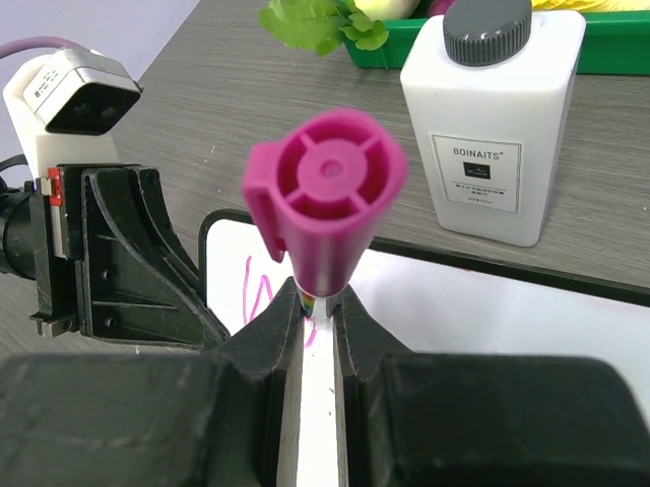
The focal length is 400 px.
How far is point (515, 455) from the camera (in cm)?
3.0
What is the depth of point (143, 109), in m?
0.569
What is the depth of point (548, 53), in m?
0.164
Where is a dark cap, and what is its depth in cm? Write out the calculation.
Pixel: (485, 30)
Edge pixels: (444, 33), (529, 33)
Size in the image = 529 − 444 = 85 px
Actual size ≈ 3.4 cm
Distance = focal length × actual size ÷ size in the image = 400 × 3.4 ÷ 85 = 16.0 cm
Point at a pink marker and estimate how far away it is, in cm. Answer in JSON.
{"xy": [321, 187], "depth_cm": 5.2}
